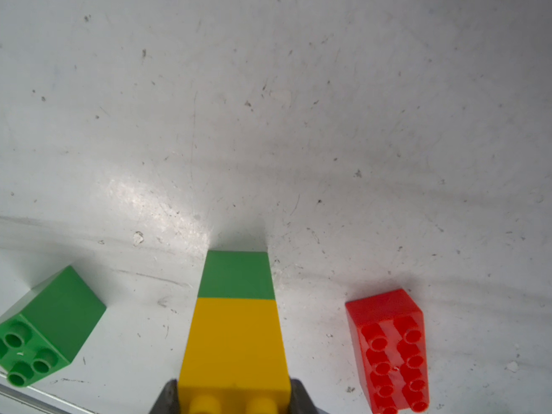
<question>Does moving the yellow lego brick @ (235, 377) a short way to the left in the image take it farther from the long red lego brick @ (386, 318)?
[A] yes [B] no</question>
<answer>A</answer>
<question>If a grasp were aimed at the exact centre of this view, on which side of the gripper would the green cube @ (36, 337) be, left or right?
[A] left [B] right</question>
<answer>A</answer>
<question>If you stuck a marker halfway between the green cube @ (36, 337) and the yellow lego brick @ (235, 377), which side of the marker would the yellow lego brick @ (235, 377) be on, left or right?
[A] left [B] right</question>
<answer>B</answer>
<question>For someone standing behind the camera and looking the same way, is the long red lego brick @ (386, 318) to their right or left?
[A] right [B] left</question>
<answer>A</answer>
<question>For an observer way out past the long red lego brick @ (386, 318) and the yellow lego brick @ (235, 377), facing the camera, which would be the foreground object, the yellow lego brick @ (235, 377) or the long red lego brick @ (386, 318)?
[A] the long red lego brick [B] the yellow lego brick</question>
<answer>A</answer>
